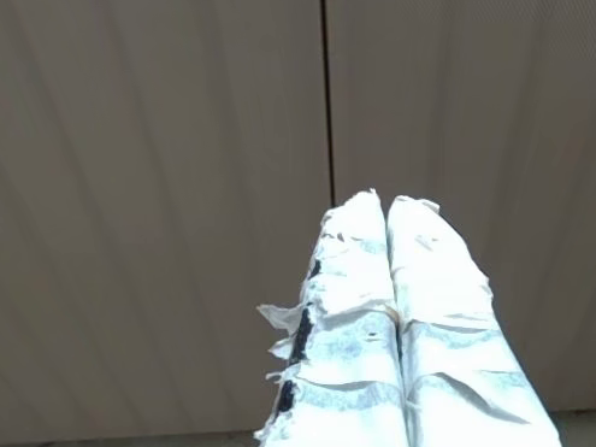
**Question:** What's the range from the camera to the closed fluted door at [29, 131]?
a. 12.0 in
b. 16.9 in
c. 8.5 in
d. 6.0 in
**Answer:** b. 16.9 in

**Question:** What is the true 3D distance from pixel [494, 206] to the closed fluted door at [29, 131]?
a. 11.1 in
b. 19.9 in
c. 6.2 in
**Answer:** a. 11.1 in

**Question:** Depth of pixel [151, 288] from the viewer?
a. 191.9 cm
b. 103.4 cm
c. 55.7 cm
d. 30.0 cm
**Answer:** c. 55.7 cm

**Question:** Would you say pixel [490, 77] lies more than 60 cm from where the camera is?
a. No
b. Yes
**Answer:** a. No

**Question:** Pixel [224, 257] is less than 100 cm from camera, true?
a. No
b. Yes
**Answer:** b. Yes

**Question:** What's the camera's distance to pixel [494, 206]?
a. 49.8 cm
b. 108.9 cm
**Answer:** a. 49.8 cm

